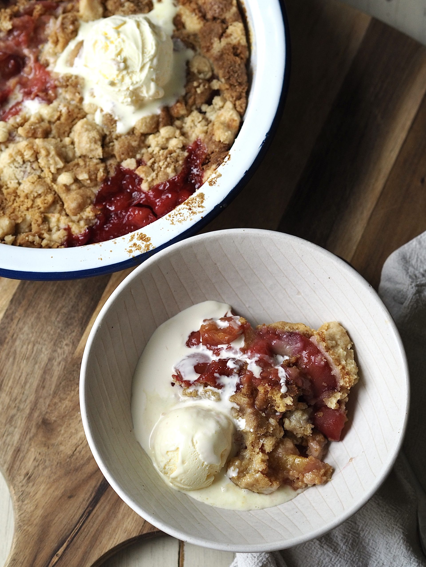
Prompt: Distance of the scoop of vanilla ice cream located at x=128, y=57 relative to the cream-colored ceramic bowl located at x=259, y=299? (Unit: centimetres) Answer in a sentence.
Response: Taking depth into account, the cream-colored ceramic bowl located at x=259, y=299 and the scoop of vanilla ice cream located at x=128, y=57 are 15.0 cm apart.

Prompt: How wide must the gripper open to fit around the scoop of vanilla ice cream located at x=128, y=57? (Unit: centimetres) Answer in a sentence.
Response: The estimated width of the scoop of vanilla ice cream located at x=128, y=57 is 5.2 cm.

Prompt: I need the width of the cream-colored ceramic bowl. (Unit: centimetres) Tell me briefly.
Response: The cream-colored ceramic bowl is approximately 16.4 cm in width.

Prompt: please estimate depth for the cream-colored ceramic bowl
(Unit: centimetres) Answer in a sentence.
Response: By my estimate, the cream-colored ceramic bowl is 44.2 cm from the camera.

